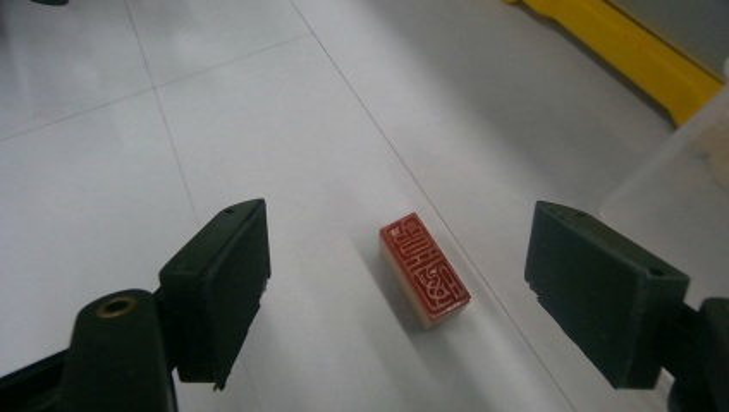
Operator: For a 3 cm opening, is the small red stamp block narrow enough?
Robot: yes
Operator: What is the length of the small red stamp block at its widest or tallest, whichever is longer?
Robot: Approximately 3.6 cm.
